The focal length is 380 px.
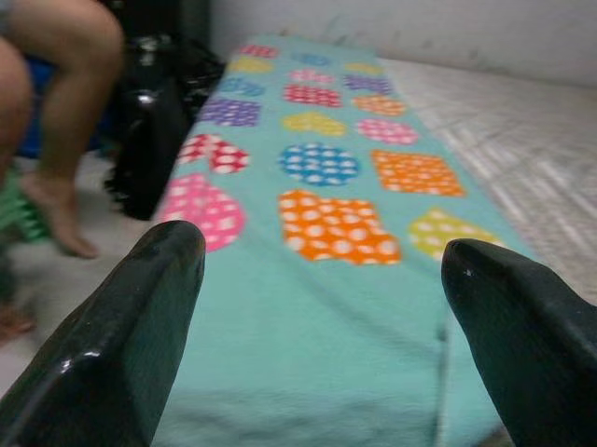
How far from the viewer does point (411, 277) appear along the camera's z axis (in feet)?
1.314

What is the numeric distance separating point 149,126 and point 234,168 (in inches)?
19.36

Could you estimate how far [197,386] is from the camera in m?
0.274

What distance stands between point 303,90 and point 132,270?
0.875 metres

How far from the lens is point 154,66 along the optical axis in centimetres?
107.7

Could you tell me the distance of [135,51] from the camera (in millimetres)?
1048

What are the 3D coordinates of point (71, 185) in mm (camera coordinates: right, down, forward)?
(-537, -85, 876)

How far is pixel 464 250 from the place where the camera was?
0.302 feet

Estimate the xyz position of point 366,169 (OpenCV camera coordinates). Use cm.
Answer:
(9.9, -8.3, 59.8)

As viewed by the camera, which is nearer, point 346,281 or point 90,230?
point 346,281

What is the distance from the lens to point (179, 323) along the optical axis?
8.3cm

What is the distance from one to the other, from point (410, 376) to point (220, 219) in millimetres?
260

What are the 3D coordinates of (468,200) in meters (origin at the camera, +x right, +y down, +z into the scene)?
(0.246, -0.033, 0.563)

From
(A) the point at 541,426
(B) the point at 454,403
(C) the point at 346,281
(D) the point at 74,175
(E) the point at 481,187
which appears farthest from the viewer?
(D) the point at 74,175

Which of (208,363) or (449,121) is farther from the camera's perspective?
(449,121)

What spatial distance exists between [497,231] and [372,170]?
19.9 centimetres

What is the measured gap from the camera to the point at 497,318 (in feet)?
0.248

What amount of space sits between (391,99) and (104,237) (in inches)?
32.00

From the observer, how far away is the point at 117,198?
1.077 meters

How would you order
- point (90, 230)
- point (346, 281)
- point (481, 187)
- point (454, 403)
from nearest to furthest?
1. point (454, 403)
2. point (346, 281)
3. point (481, 187)
4. point (90, 230)

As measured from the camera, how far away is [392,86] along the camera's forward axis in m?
1.040

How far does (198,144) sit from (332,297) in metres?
0.338

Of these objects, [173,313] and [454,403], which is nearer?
[173,313]
